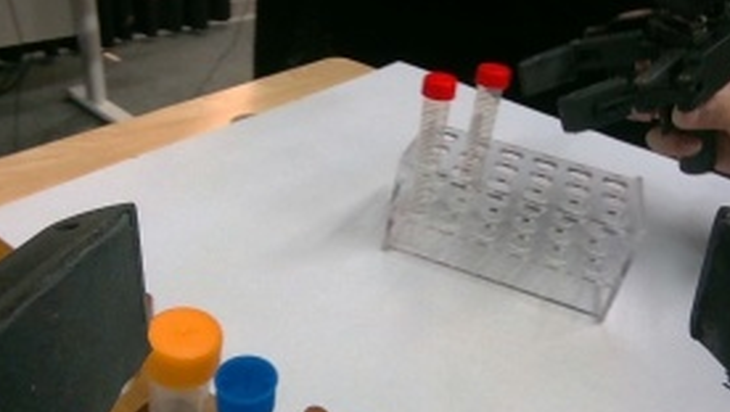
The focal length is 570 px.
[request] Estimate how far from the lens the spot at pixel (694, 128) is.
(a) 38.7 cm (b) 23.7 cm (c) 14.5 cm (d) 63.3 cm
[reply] a
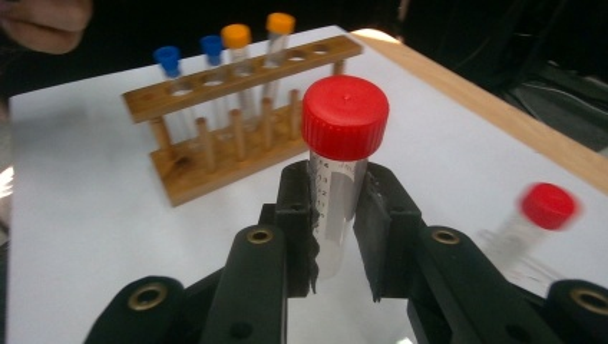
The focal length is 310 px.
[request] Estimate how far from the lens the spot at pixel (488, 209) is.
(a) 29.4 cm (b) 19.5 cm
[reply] a
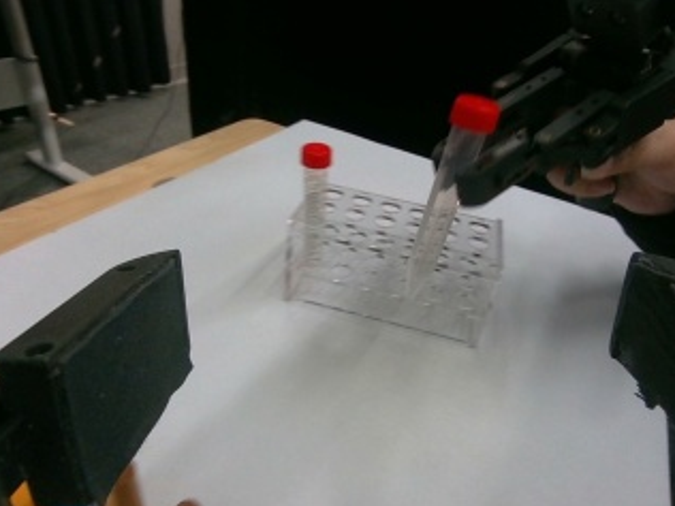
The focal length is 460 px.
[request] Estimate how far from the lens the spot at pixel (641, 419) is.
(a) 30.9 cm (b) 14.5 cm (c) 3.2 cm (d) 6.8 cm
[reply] a
